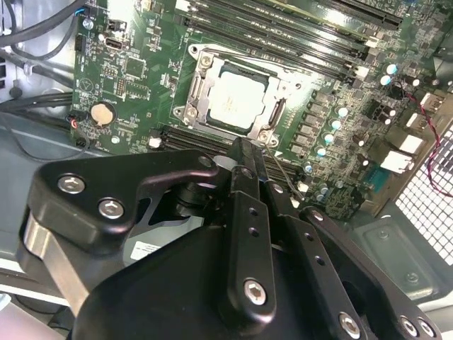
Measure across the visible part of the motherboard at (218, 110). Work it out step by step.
Actual span ≈ 32.7 cm
Edges: (71, 110), (437, 110)
Apparent span = 437 − 71 = 366 px
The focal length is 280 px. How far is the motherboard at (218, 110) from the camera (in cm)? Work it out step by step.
Depth = focal length × actual span ÷ apparent span = 280 × 32.7 ÷ 366 = 25.0 cm
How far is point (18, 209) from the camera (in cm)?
18.7
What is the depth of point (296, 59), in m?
0.236
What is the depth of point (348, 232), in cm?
26.2
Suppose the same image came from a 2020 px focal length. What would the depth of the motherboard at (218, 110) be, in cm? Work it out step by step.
Depth = focal length × actual span ÷ apparent span = 2020 × 32.7 ÷ 366 = 180.5 cm
